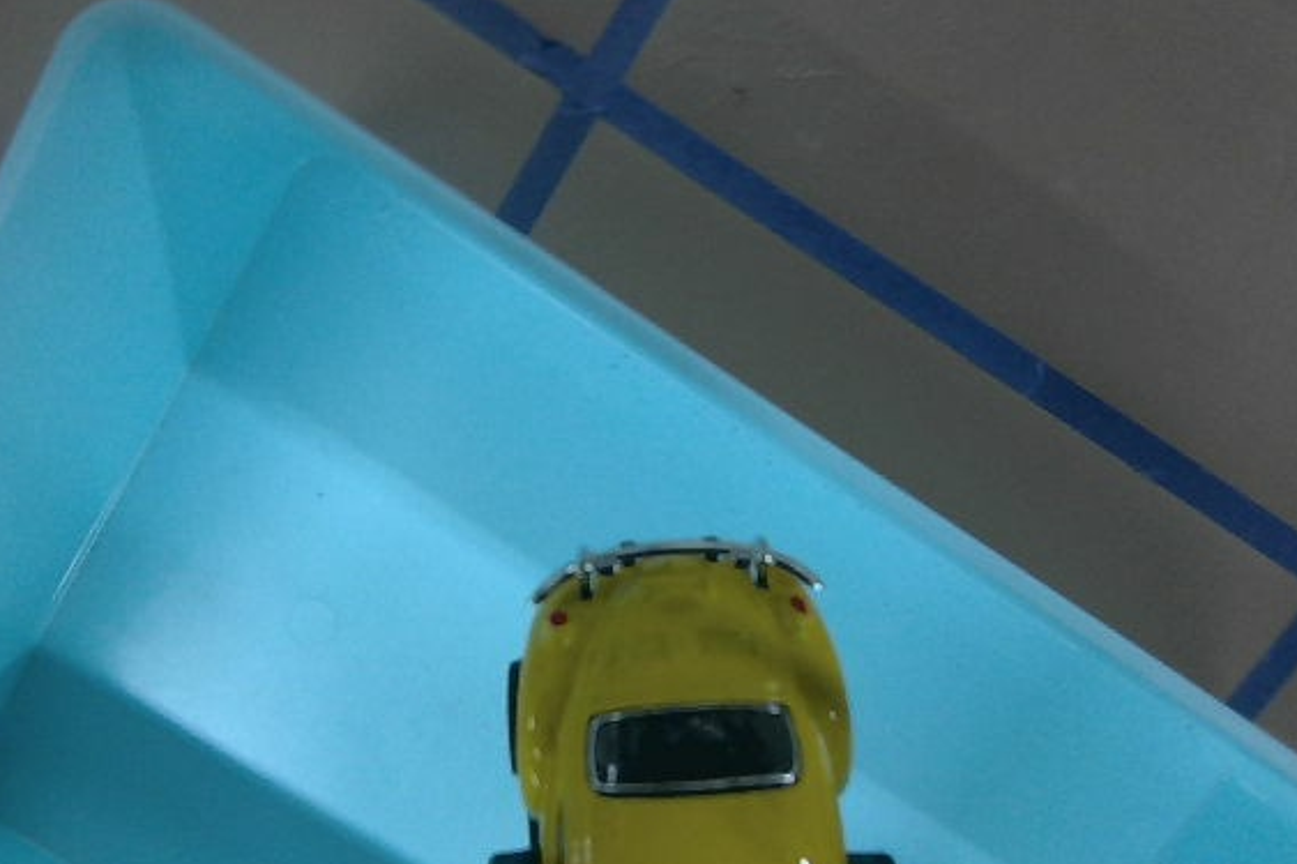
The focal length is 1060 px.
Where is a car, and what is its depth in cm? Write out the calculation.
Location: (680, 713)
Edges: (528, 811), (839, 811)
Size in the image = 839 - 528 = 311 px
True size ≈ 4.1 cm
Depth = focal length * true size / size in the image = 1060 * 4.1 / 311 = 14.0 cm
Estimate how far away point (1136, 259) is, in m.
0.273
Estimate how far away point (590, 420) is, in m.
0.281
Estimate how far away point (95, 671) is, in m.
0.303
